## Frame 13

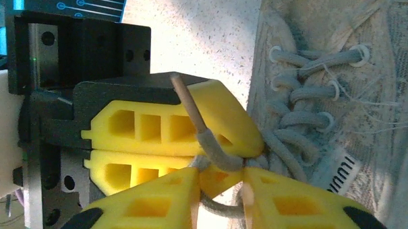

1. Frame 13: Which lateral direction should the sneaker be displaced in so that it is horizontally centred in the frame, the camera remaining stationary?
left
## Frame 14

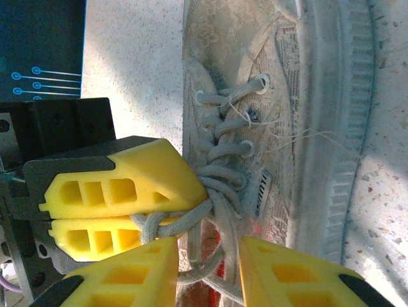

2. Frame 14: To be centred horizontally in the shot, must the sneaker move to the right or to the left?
left
